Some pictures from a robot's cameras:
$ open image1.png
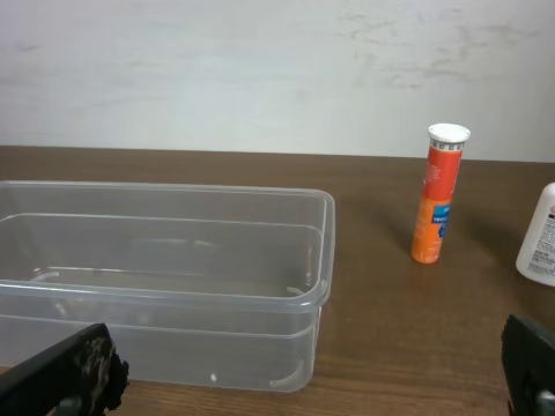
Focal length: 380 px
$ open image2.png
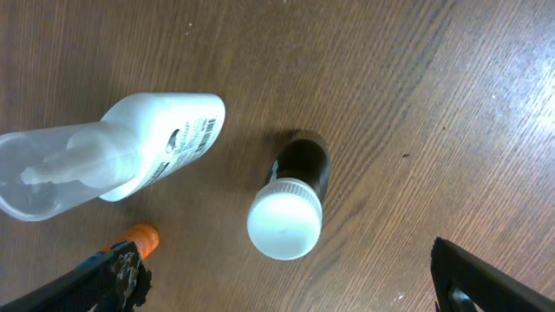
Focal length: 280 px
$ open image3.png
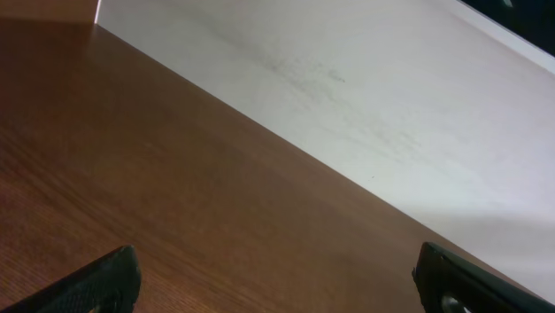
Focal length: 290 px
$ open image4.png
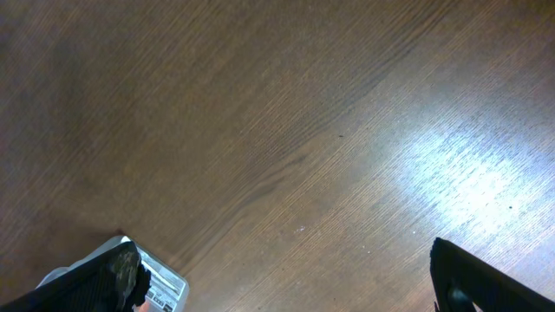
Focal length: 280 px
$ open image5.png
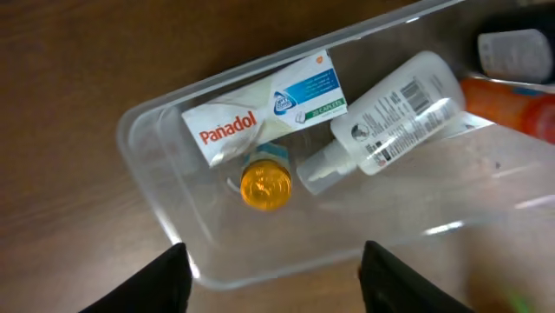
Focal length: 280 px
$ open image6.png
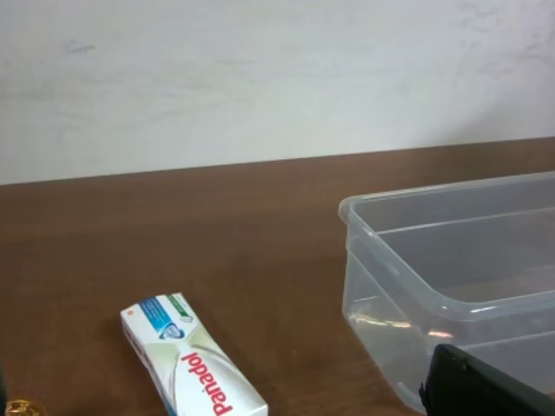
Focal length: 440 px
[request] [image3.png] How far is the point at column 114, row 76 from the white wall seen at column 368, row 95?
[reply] About 47.6 cm.
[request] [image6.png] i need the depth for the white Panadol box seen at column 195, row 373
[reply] About 26.8 cm.
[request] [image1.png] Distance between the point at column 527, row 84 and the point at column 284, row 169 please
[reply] About 37.4 cm.
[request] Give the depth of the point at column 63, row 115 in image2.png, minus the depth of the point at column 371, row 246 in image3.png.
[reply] -22.1 cm.
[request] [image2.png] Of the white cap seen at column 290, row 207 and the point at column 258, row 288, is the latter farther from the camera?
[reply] Yes.
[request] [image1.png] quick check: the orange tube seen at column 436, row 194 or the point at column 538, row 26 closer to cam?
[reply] The orange tube seen at column 436, row 194.
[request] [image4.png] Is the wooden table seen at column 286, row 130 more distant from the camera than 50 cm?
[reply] No.
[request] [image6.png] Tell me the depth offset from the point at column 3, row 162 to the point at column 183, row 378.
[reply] About -26.8 cm.
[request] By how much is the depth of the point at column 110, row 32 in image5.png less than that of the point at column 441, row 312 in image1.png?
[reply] 9.2 cm.
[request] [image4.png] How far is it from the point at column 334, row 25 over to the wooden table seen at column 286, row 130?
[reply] About 12.3 cm.
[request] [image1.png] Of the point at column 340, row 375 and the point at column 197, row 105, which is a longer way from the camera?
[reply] The point at column 197, row 105.
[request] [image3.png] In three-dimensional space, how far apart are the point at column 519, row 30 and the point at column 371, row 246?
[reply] About 46.2 cm.
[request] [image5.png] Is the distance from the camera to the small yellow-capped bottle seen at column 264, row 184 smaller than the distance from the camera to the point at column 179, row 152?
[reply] Yes.
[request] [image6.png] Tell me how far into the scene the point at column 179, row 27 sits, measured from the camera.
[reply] About 53.3 cm.
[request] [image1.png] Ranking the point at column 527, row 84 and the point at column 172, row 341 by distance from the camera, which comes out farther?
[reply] The point at column 527, row 84.
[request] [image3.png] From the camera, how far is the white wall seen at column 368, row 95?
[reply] About 57.3 cm.
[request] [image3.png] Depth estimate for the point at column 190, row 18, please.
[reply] About 60.1 cm.
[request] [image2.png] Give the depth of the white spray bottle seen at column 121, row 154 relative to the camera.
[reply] About 11.9 cm.
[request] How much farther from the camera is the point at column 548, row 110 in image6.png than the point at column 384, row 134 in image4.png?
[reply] 46.6 cm.
